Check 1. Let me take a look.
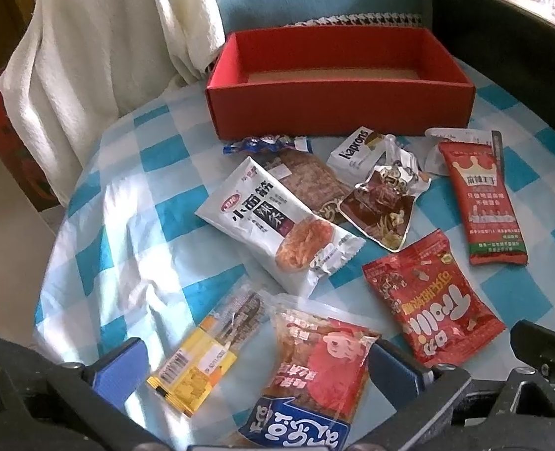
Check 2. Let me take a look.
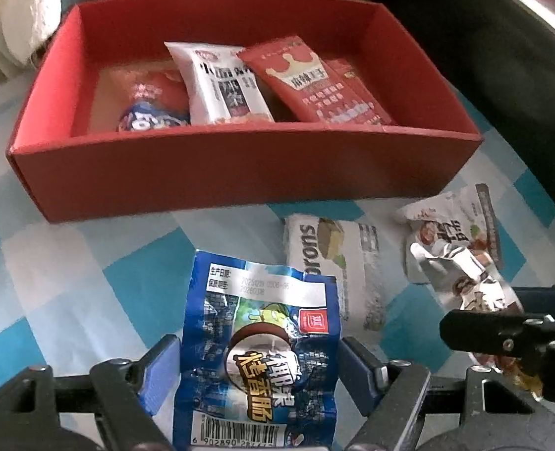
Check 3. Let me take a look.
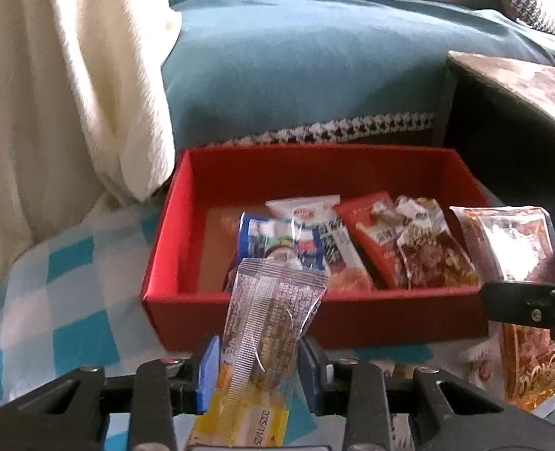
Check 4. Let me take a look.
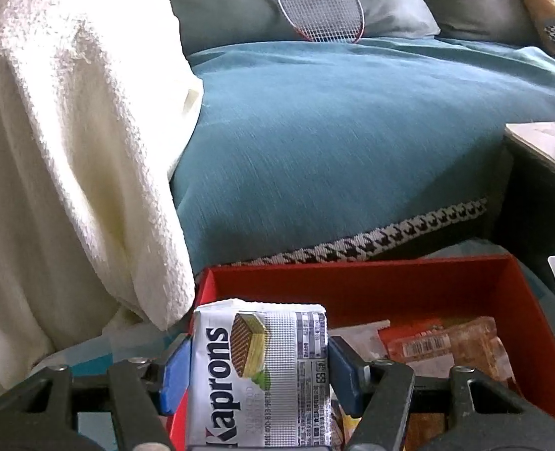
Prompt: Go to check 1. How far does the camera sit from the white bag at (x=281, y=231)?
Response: ~29.5 cm.

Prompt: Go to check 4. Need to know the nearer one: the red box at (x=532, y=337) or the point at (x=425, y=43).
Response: The red box at (x=532, y=337).

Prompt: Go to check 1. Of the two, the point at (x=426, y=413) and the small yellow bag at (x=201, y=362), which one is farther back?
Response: The small yellow bag at (x=201, y=362).

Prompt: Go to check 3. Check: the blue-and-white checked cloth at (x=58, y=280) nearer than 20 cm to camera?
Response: No.

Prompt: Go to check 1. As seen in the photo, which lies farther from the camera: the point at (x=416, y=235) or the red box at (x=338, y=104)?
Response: The red box at (x=338, y=104).

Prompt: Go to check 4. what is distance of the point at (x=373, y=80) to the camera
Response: ~45.3 cm.

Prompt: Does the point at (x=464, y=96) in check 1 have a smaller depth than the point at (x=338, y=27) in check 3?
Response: Yes.

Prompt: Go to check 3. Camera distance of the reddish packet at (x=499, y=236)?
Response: ~16.0 cm.

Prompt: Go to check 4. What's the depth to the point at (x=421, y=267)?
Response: ~30.3 cm.

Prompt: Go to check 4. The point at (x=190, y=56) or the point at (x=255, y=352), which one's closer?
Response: The point at (x=255, y=352).

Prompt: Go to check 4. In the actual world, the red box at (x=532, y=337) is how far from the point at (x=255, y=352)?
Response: ~24.9 cm.

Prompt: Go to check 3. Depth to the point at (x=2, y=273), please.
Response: ~34.8 cm.

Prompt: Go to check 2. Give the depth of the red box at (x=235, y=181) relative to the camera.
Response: ~21.2 cm.

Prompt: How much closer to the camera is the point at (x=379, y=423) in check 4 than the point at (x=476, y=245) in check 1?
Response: 21.9 cm.

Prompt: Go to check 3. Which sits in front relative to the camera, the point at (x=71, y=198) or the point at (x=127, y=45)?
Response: The point at (x=127, y=45).

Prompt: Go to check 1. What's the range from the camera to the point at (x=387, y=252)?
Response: ~29.9 cm.

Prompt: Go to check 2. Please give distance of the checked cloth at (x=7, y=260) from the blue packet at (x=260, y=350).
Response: ~17.3 cm.

